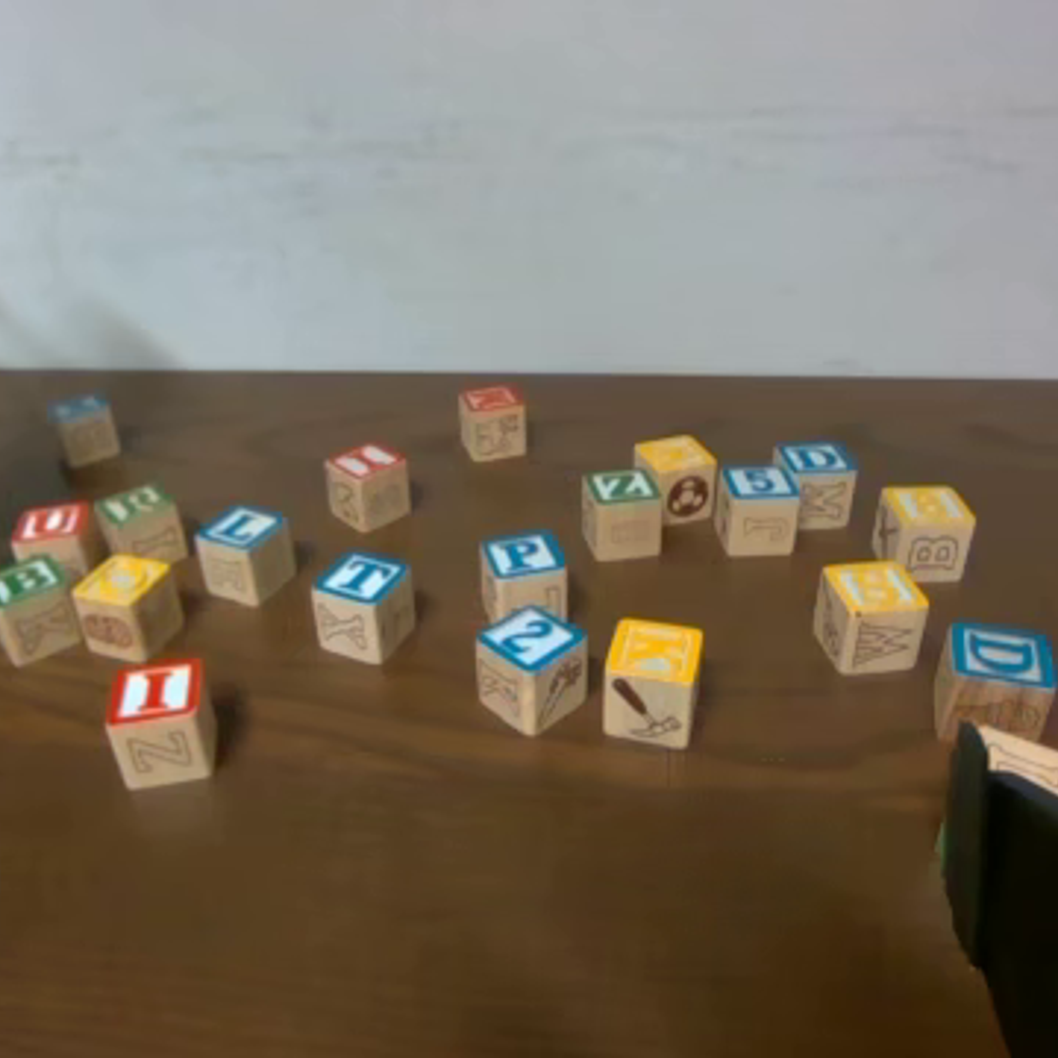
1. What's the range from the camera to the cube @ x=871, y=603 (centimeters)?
35.1 centimeters
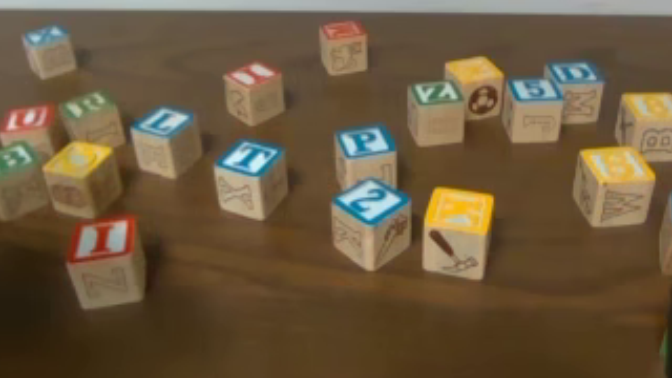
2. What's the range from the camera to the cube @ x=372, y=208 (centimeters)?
33.3 centimeters
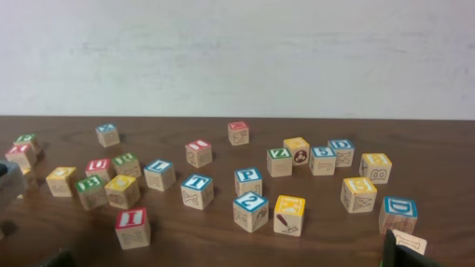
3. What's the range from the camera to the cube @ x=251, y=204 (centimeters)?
33.3 centimeters
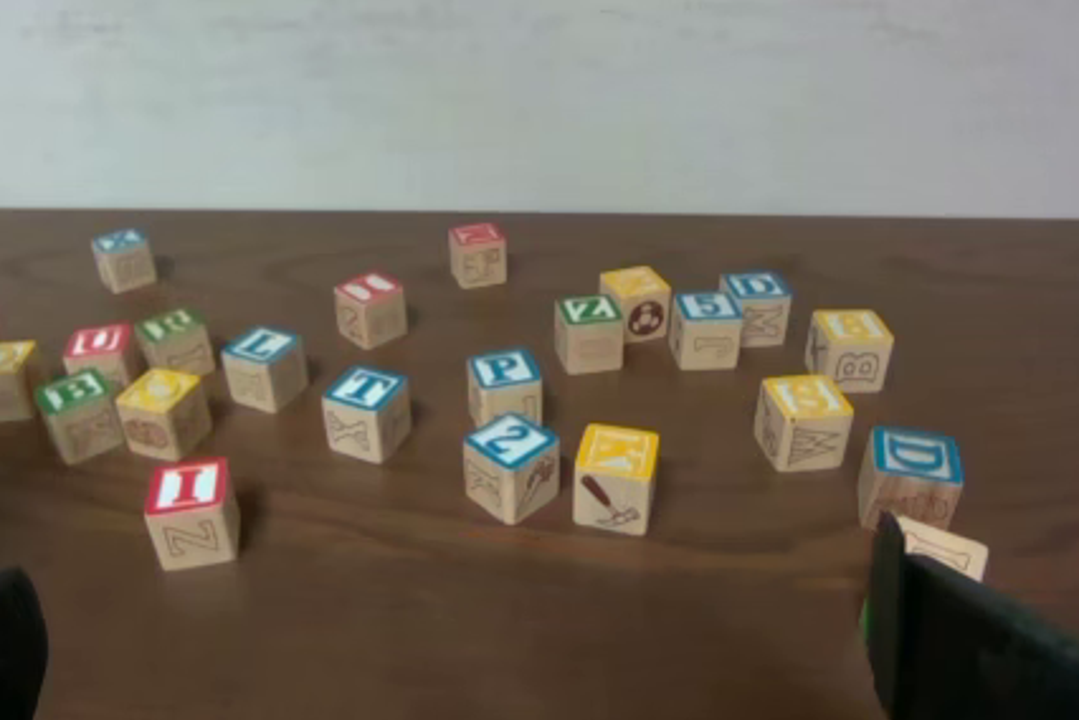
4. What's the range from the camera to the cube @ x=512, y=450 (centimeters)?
33.5 centimeters
